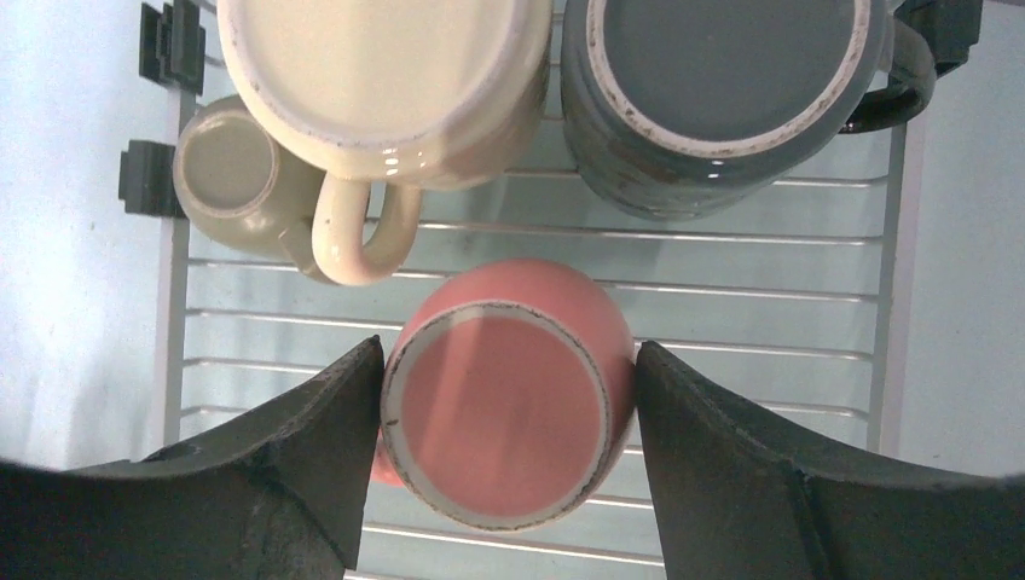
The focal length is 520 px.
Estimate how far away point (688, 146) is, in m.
0.136
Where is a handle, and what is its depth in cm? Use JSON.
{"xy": [353, 262], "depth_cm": 17.2}
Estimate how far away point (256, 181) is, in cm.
18.7
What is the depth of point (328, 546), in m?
0.098
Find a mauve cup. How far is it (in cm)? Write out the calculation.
Position in the image: (507, 395)
Opposite edges: (507, 261), (507, 531)
Size in pixels = 531 - 261 = 270 px
Actual size ≈ 6.7 cm
Distance from the camera = focal length * actual size / size in pixels = 520 * 6.7 / 270 = 12.9 cm
